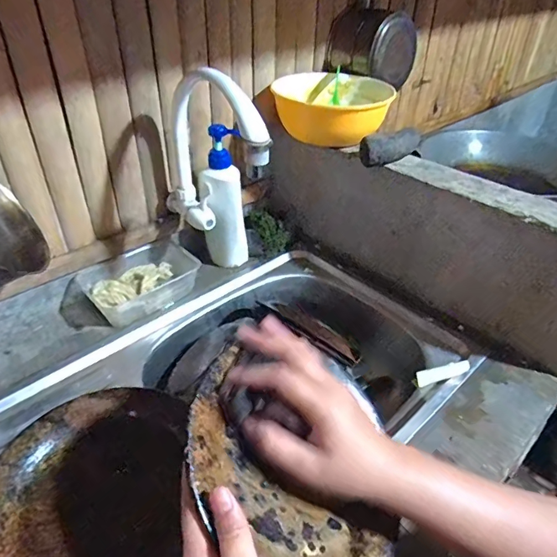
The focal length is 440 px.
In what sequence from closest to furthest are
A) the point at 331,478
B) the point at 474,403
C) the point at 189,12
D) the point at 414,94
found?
the point at 331,478
the point at 474,403
the point at 189,12
the point at 414,94

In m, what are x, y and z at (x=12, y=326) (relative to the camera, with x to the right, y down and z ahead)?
(-0.395, 0.072, 0.648)

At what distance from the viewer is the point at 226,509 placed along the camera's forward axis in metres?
0.259

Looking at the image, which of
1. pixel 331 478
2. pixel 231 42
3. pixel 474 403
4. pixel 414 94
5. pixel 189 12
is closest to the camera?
pixel 331 478

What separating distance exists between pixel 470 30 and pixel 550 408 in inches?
42.19

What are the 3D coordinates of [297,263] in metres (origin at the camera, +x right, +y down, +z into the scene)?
(0.035, -0.029, 0.826)

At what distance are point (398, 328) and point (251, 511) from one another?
0.475m

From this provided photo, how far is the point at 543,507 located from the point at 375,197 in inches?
20.00

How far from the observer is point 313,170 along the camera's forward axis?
80.5cm

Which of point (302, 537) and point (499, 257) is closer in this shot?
point (302, 537)

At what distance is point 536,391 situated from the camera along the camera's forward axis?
0.591m

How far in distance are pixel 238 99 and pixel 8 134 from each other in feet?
0.969

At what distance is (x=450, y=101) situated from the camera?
1300 millimetres

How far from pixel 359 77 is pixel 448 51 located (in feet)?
1.675

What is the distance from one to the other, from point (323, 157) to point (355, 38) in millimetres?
237

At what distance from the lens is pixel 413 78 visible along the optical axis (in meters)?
1.101

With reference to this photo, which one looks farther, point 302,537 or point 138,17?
point 138,17

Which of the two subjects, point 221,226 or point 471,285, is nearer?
point 471,285

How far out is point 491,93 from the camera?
1450mm

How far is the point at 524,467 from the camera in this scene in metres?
1.413

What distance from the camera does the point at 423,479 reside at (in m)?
0.326

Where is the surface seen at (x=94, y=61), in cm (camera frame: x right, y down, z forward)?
(-24.1, -28.5, 57.4)

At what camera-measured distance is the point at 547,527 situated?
0.321 m
